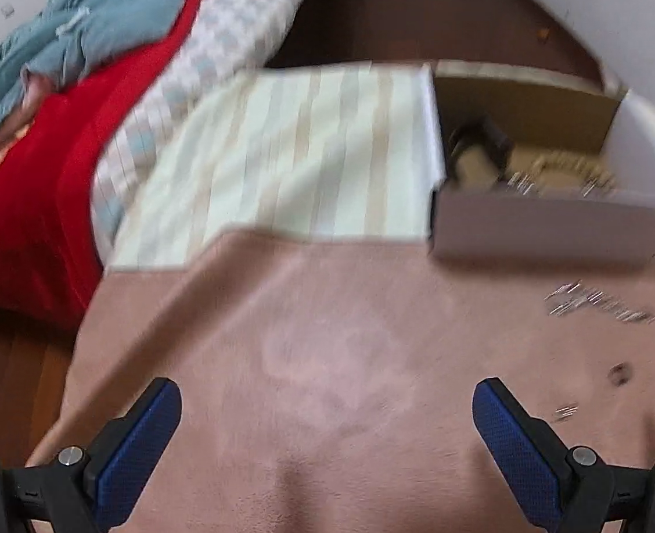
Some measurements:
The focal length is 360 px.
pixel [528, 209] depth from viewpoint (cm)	16.4
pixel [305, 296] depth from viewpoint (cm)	22.8
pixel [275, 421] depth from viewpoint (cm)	19.2
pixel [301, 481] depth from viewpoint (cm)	17.1
